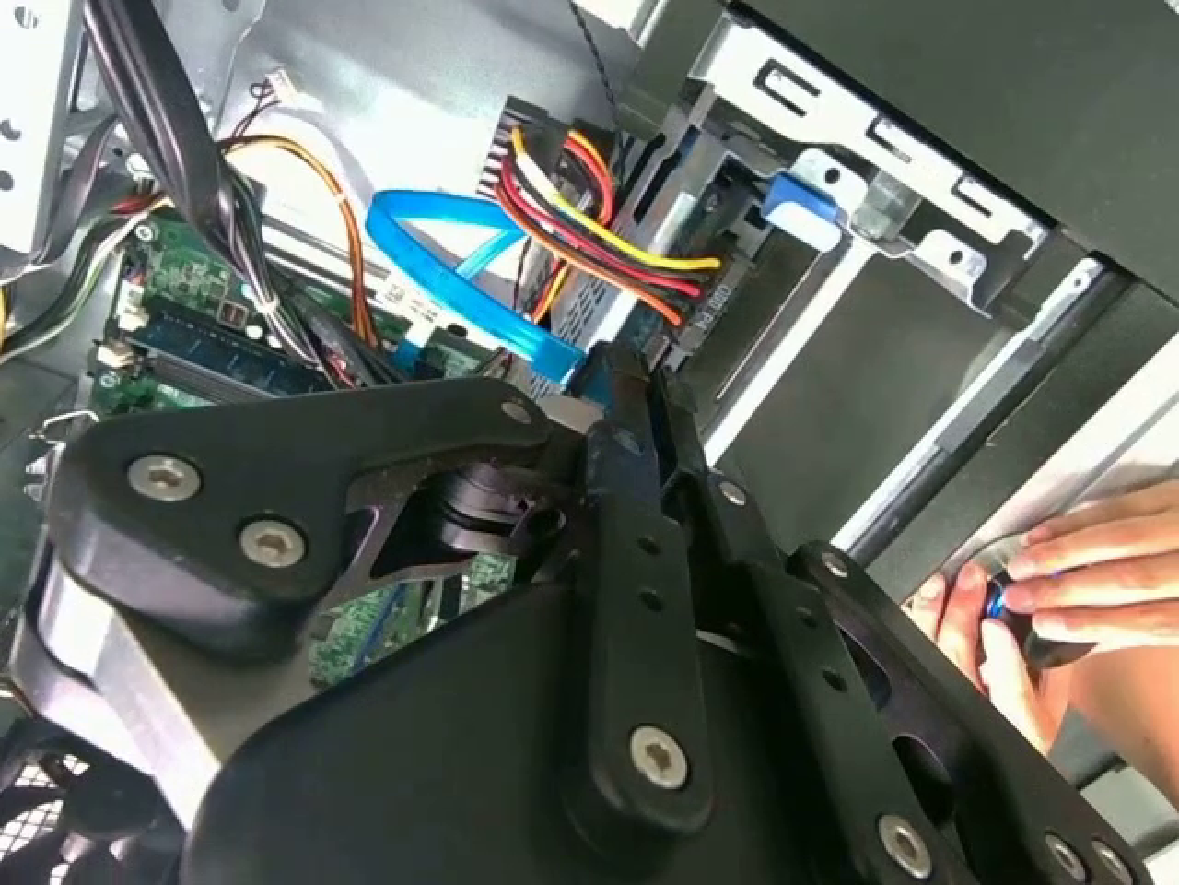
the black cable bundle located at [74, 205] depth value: 20.6 cm
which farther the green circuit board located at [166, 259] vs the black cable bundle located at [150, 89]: the green circuit board
